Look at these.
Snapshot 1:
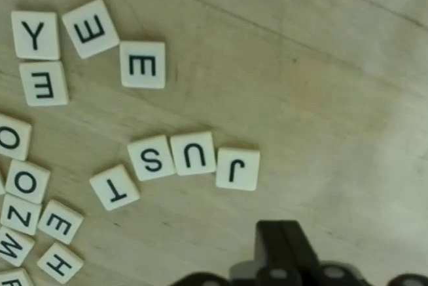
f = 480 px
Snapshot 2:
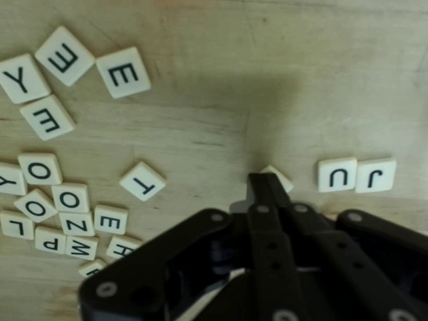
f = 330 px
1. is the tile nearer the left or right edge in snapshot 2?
left
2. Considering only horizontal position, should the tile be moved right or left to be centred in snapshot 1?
right
